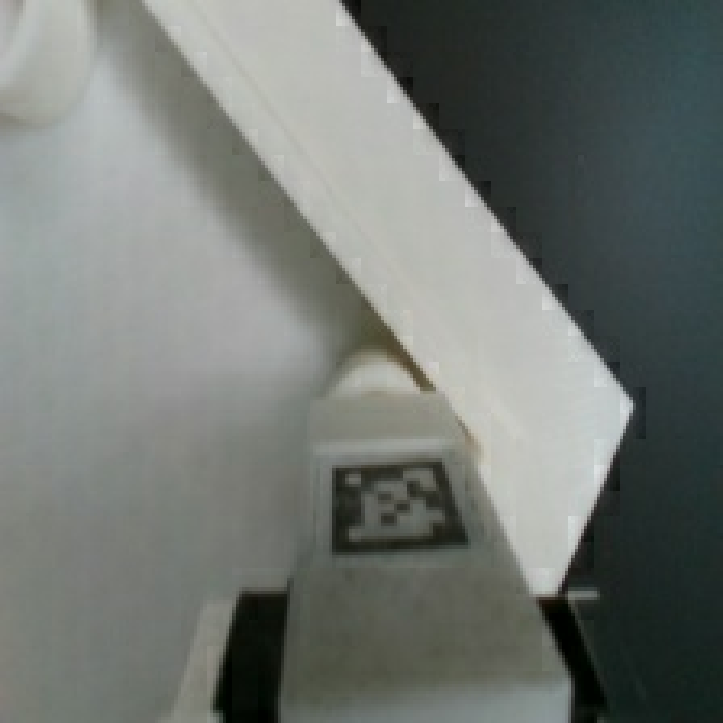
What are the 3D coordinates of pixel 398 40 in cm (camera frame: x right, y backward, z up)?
(0.9, -14.6, 5.1)

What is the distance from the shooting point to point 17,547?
0.493ft

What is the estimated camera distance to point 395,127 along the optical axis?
11.8cm

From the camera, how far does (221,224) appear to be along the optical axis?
14.6 centimetres

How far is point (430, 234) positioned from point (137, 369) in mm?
88

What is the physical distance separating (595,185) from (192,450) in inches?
4.96

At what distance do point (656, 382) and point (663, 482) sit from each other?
17 mm

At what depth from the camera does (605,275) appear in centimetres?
15.1

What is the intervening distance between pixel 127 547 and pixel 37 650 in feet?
0.108

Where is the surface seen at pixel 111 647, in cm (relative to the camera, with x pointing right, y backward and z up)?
(-7.6, -15.2, -4.9)

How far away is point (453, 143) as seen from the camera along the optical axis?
0.486ft

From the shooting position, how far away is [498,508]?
4.88 inches

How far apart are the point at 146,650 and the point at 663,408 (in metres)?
0.160

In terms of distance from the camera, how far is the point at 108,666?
0.499 ft

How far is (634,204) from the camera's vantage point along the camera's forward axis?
15.1 centimetres

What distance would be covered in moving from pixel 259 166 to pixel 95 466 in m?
0.069

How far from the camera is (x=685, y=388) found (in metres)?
0.154

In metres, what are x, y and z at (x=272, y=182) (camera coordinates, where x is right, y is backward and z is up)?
(-0.027, -0.145, 0.028)
